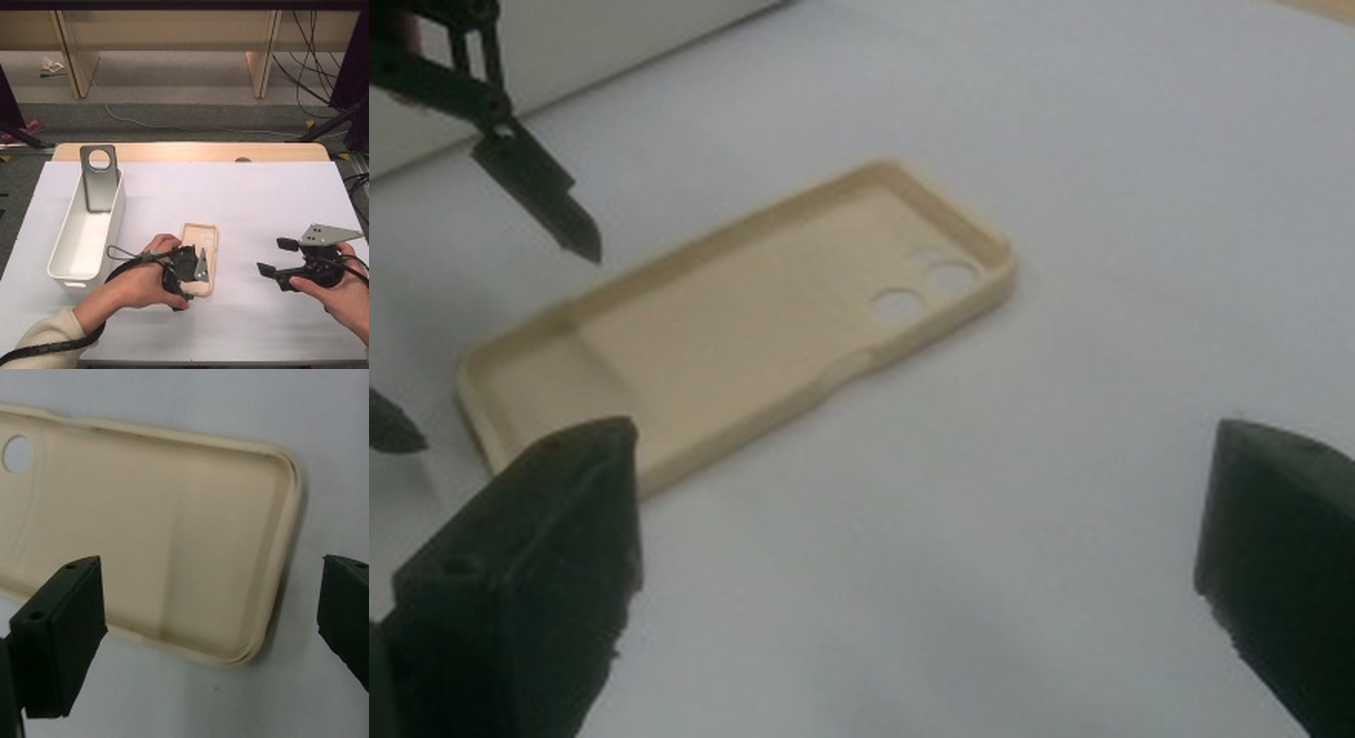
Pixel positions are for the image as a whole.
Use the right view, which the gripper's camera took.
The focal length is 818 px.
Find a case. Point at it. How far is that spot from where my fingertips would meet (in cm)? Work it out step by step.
Where the fingertips would meet: pixel (912, 459), depth ~ 11.2 cm
Case: pixel (749, 316), depth ~ 26.2 cm
Forward = object depth - fingertip depth = 26.2 - 11.2 = 15.0 cm
Right of the fingertips ~ -4.0 cm
Down from the fingertips ~ -3.7 cm
Straight-line distance = sqrt(forward**2 + right**2 + down**2) = sqrt(15.0**2 + (-4.0)**2 + (-3.7)**2) = 16.0 cm
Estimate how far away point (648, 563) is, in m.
0.21
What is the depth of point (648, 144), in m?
0.33
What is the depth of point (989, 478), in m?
0.21
